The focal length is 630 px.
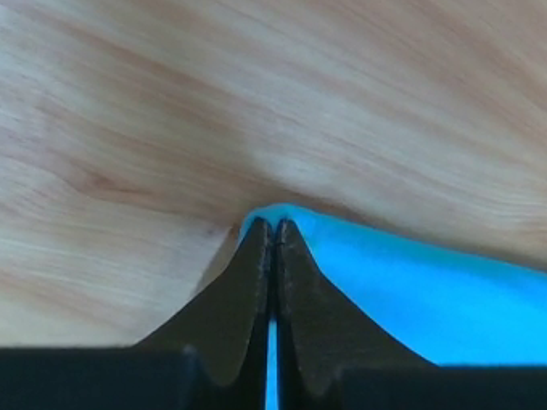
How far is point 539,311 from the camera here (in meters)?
0.191

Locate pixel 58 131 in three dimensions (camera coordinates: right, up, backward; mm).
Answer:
(-46, 16, -134)

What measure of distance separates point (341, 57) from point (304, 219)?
4.1 centimetres

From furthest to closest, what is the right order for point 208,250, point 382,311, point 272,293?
point 382,311 → point 208,250 → point 272,293

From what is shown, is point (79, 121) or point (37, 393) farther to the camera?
point (79, 121)

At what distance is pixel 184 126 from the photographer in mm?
140

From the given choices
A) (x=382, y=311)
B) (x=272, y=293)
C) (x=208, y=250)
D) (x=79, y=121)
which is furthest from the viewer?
(x=382, y=311)

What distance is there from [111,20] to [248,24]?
0.094ft

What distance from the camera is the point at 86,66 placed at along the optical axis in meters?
0.130

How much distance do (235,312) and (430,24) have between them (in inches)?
3.39

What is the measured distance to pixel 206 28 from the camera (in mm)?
131

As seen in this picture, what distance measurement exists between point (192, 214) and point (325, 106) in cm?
4.1

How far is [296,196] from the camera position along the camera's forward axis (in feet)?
0.510

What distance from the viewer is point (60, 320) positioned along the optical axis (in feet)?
0.515

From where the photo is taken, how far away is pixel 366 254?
0.165 metres

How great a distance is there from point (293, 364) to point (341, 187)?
0.087m

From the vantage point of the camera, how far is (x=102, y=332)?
161 millimetres

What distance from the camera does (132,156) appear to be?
141mm

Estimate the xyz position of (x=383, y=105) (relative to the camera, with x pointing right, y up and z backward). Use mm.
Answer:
(26, 24, -149)

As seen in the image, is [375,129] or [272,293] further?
[375,129]

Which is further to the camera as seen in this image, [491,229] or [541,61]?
[491,229]

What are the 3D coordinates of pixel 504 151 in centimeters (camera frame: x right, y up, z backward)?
(6.1, 1.4, -16.4)
